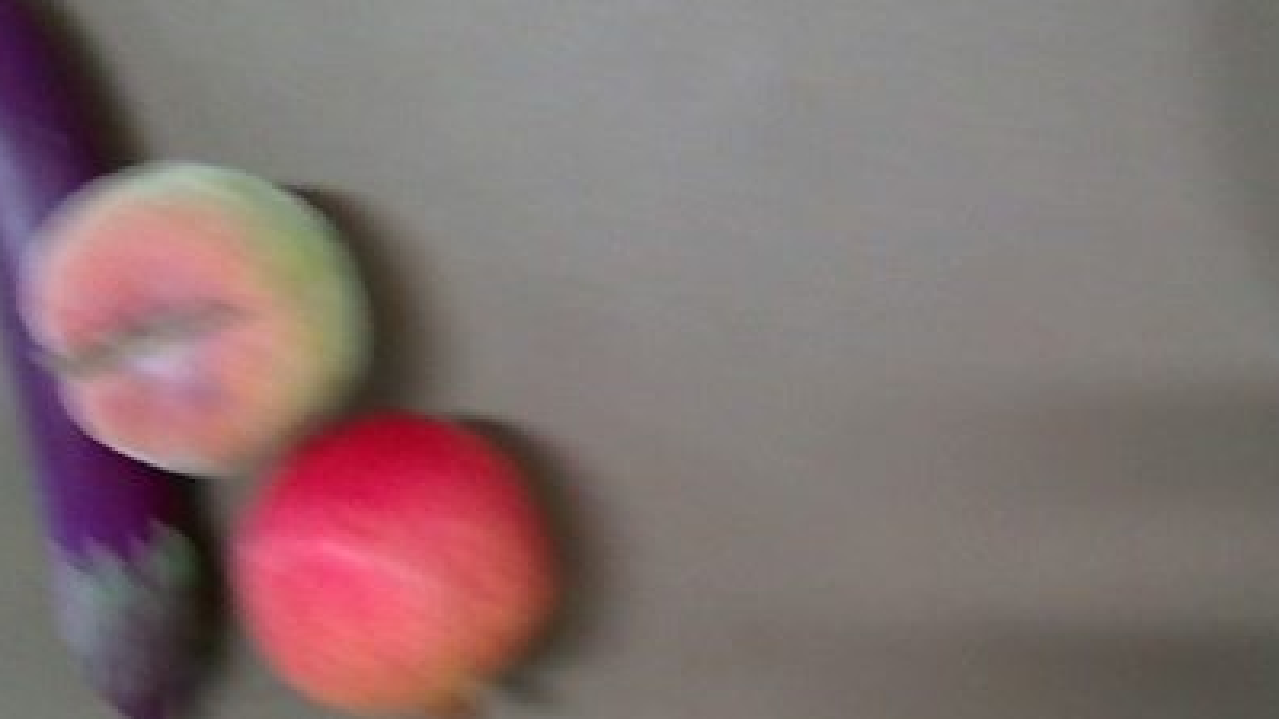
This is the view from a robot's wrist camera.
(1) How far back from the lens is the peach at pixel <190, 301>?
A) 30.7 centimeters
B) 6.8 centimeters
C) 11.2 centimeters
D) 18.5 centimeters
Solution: A
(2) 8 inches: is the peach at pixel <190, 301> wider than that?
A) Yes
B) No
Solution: B
